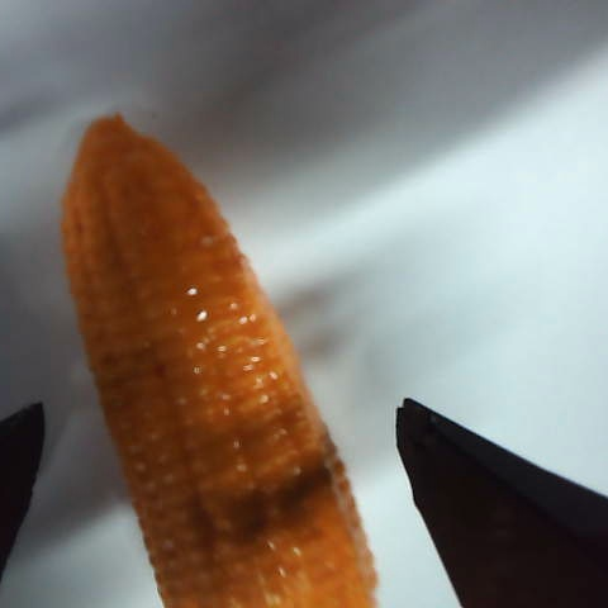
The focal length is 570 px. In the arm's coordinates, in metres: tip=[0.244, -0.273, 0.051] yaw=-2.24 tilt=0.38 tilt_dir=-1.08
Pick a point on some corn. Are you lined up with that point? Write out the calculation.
Corn: at (207, 419)
Going straight down, the gripper lands at: (222, 421)
Gap right in the image ≈ -0.005 m
Gap up in the image ≈ 0.003 m
Image right, in the arm's axes = (cos(yaw), sin(yaw)) = (cos(-2.24), sin(-2.24)) = (-0.620, -0.784)
Image up, in the arm's axes = (-sin(yaw), cos(yaw)) = (0.784, -0.620)
Move = gap right * image right + gap up * image up = -0.005 * (-0.620, -0.784) + 0.003 * (0.784, -0.620) = (0.005, 0.002) m
Goal = tip + move = (0.244, -0.273) + (0.005, 0.002) = (0.249, -0.271) m
Distance to move = sqrt(0.005^2 + 0.002^2) = 0.005 m
Lined up (within 0.02 m)? 0.005 < 0.02, so yes
